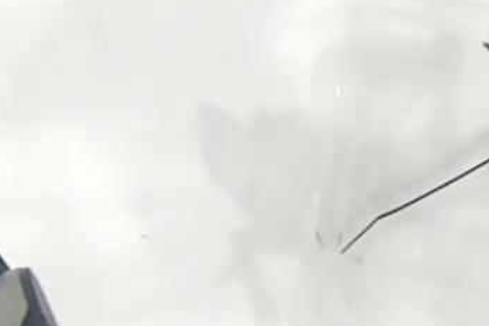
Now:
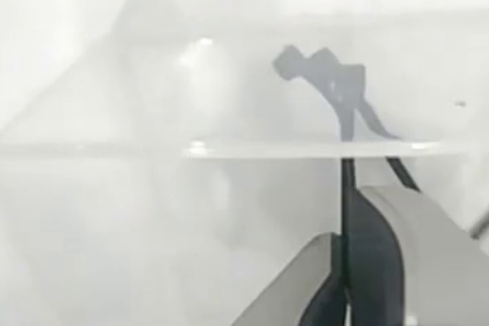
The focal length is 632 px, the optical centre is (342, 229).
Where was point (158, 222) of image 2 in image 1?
[359, 124]
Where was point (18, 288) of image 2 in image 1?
[241, 146]
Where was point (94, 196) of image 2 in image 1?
[326, 92]
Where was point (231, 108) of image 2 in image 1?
[442, 58]
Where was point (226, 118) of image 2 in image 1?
[437, 63]
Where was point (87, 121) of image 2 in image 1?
[346, 40]
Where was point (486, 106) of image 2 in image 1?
out of view
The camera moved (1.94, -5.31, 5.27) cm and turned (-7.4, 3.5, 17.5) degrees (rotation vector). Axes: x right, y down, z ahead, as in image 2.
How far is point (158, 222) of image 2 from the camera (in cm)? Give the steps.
Match in image 1: (359, 124)
Lens distortion: small
Without the rotation = (359, 124) rotated by (7.4, -3.5, -17.5) degrees = (275, 44)
Disparity in y = 44 − 222 = -178 px
Pixels from centre = 44 − 229 = -185 px
Depth = (focal length × move down − pixels from centre × move ahead) / disparity = (632 × (-5.31) − (-185) × 5.27) / (-178) = (-3355.92 − (-974.95)) / (-178) = -2380.97 / (-178) = 13.4 cm
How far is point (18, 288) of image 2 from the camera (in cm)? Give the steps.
Match in image 1: (241, 146)
Lens distortion: small
Without the rotation = (241, 146) rotated by (7.4, -3.5, -17.5) degrees = (165, 103)
Disparity in y = 103 − 288 = -185 px
Pixels from centre = 103 − 229 = -126 px
Depth = (focal length × move down − pixels from centre × move ahead) / disparity = (632 × (-5.31) − (-126) × 5.27) / (-185) = (-3355.92 − (-664.02)) / (-185) = -2691.9 / (-185) = 14.6 cm
